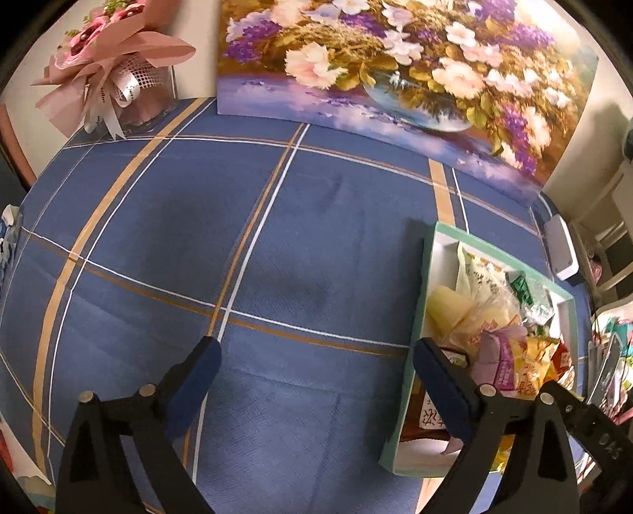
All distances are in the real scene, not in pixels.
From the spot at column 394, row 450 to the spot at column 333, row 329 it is 110 mm.
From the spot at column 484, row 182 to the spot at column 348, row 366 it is 376 mm.
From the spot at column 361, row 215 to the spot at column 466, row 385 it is 208 mm.
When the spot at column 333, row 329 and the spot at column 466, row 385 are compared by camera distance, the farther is the spot at column 333, row 329.
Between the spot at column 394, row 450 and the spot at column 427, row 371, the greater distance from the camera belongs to the spot at column 394, row 450.
